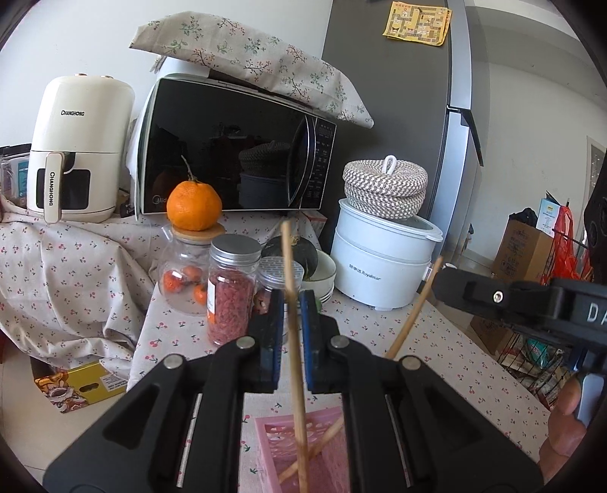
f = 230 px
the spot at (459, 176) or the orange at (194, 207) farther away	the spot at (459, 176)
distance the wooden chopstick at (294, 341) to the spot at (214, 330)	8 inches
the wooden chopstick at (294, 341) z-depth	4 inches
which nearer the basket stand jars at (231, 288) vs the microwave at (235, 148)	the basket stand jars
